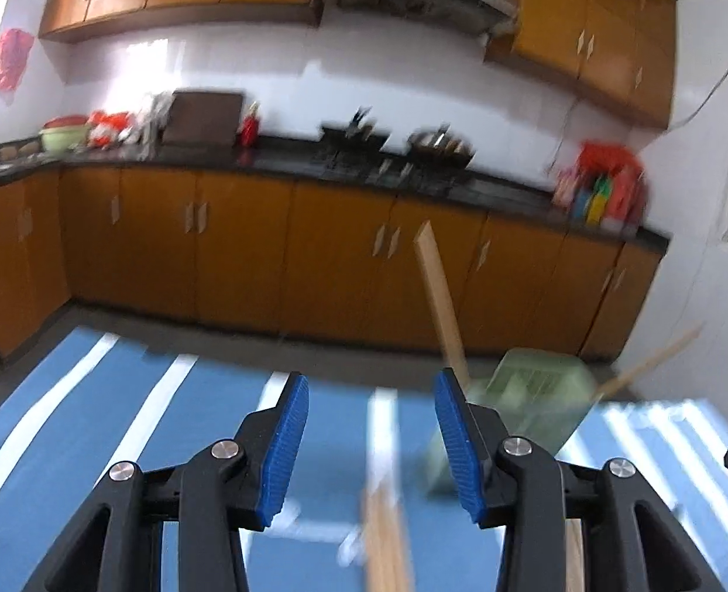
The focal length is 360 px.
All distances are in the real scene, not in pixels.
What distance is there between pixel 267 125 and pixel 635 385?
2.509 metres

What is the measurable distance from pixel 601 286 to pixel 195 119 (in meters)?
2.250

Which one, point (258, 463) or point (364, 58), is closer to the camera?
point (258, 463)

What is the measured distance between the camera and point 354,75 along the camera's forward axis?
159.5cm

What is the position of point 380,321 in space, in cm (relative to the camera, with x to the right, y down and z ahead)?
(7.2, 11.1, 156.6)

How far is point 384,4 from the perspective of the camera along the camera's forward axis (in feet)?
4.237

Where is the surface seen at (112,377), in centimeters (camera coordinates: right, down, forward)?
(-32.0, 10.5, 37.1)

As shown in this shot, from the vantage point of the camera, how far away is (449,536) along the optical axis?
0.929ft

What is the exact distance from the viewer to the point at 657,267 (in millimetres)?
1528

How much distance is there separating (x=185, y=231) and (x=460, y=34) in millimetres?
1681

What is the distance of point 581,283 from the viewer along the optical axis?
154.0 cm

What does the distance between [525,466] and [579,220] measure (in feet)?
6.298

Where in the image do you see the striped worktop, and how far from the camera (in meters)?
(82, 435), 0.280 meters

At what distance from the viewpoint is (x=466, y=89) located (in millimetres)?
1646

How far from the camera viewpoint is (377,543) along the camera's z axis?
0.267 m

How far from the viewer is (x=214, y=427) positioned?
1.169 feet

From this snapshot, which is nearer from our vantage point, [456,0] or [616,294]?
[456,0]

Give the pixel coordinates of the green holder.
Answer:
[538,394]
